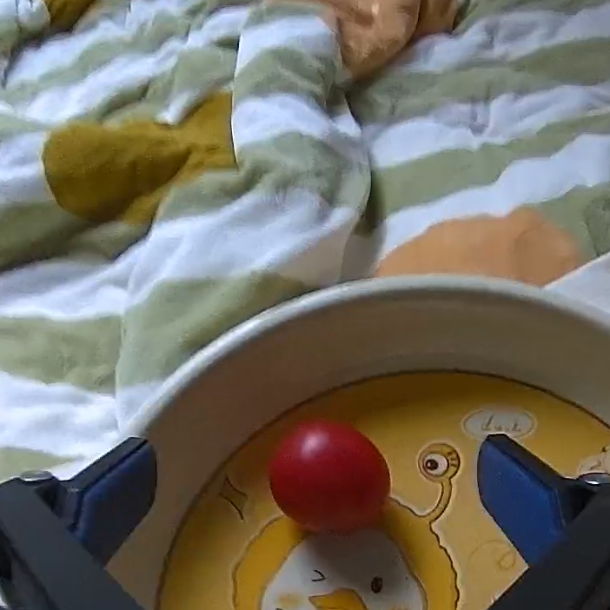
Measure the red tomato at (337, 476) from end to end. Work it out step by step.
True size ≈ 3.2 cm
Edge pixels: (268, 476), (389, 476)
Size in pixels = 389 - 268 = 121 px
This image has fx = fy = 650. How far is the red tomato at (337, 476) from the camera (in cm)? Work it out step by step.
Distance = focal length × true size / size in pixels = 650 × 3.2 / 121 = 17.2 cm
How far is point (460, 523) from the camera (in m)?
0.18
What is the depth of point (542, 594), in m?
0.07
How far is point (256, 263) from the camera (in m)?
0.41
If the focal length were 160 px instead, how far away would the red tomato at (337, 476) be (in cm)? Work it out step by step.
Distance = focal length × true size / size in pixels = 160 × 3.2 / 121 = 4.2 cm
